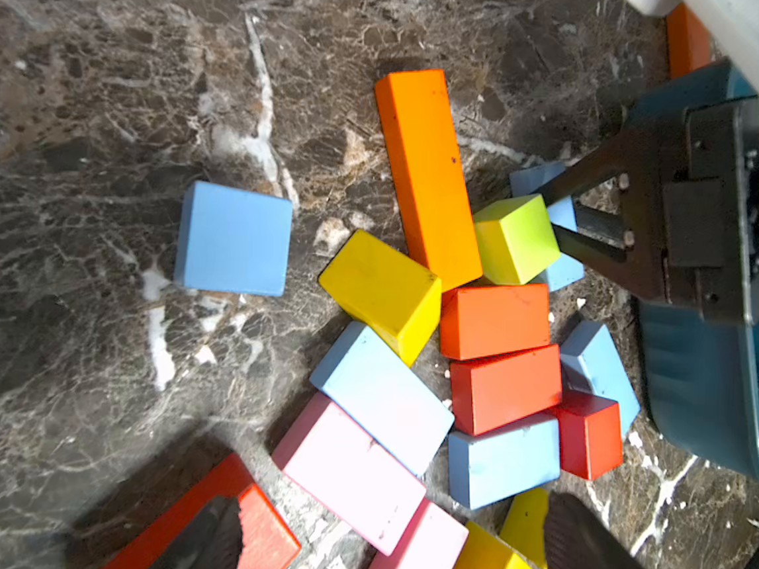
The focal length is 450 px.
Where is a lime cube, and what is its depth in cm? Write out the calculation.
Position in the image: (514, 241)
Edge pixels: (479, 249), (554, 233)
Size in the image = sqrt((554 - 479)^2 + (249 - 233)^2) = 77 px
Actual size: about 3.5 cm
Distance = focal length * actual size / size in the image = 450 * 3.5 / 77 = 20.5 cm
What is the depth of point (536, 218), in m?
0.200
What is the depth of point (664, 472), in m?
0.302
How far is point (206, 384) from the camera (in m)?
0.156
